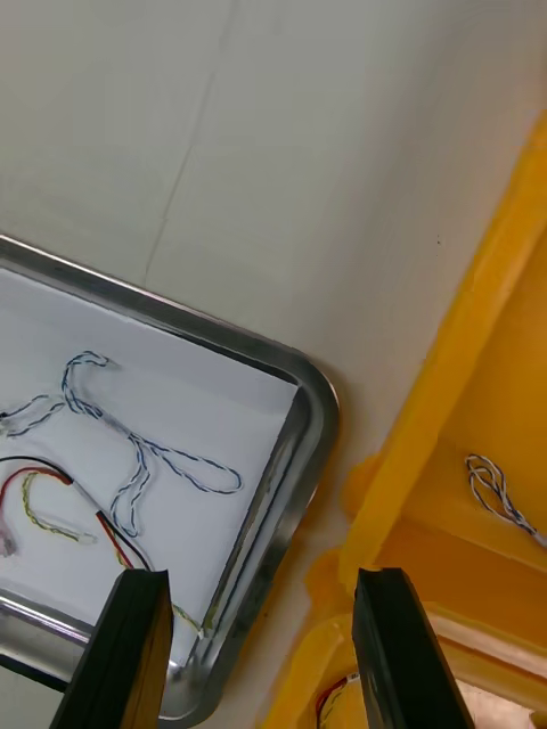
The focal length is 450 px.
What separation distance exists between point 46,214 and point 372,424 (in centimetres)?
21.8

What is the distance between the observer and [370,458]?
255 mm

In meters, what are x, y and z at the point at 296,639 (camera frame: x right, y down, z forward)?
(0.021, 0.176, 0.285)

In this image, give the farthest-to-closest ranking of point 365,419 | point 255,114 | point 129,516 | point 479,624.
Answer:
point 129,516 → point 365,419 → point 255,114 → point 479,624

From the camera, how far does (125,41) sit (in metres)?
0.23

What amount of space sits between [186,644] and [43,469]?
149 mm

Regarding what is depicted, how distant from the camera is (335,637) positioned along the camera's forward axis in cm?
21.0

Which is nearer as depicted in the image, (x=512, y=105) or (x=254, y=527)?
(x=512, y=105)

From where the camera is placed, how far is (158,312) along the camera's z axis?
0.22 meters

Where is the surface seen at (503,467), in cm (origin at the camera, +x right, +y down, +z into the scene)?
(13.4, 5.8, 25.0)

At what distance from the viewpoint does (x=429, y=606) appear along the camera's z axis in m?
0.20

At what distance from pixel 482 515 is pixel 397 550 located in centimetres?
6.4

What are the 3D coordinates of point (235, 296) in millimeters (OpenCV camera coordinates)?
(-16, -37, 249)

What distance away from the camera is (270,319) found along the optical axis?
249 millimetres

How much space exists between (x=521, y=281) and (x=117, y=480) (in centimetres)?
25.5

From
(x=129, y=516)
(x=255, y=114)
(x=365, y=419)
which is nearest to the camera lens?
(x=255, y=114)

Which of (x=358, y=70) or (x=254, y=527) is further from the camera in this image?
(x=254, y=527)

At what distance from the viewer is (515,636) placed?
7.96 inches

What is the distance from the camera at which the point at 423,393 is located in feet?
0.60

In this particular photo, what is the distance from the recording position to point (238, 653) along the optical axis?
0.26m

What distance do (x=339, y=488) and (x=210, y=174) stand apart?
190 millimetres

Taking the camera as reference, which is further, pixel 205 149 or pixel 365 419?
pixel 365 419

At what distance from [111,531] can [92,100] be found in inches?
9.89
